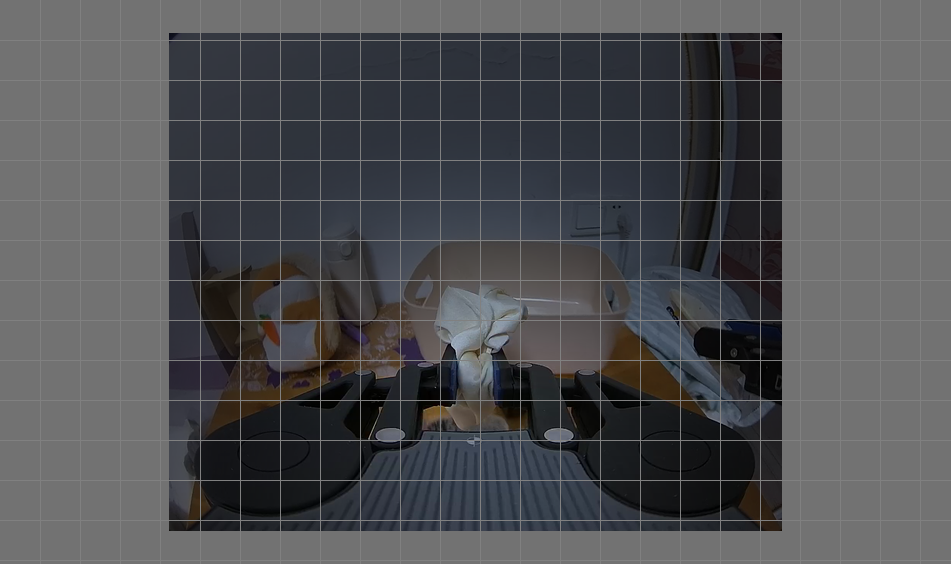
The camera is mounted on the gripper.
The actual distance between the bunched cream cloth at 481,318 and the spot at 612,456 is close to 3.5 inches.
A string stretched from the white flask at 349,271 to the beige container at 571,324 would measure 13.6 inches.
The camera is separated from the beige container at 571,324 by 12.2 inches.
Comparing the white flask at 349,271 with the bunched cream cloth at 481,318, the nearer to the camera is the bunched cream cloth.
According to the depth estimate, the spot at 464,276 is 20.5 inches from the camera.
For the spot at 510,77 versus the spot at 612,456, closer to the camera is the spot at 612,456.
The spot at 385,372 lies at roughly 15.7 inches from the camera.
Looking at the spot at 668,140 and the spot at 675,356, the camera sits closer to the spot at 675,356.
